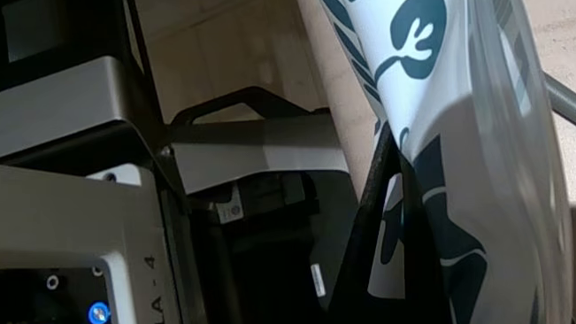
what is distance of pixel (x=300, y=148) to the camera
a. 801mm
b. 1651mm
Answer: a.
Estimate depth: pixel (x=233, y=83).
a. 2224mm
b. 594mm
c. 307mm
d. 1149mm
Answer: d.
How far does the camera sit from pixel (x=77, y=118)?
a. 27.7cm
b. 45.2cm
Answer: b.
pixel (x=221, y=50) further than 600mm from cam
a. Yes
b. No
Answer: a.
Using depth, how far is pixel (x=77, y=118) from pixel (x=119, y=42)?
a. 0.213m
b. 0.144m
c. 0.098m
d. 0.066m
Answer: d.
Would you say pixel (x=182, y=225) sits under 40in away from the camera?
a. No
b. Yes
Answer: b.
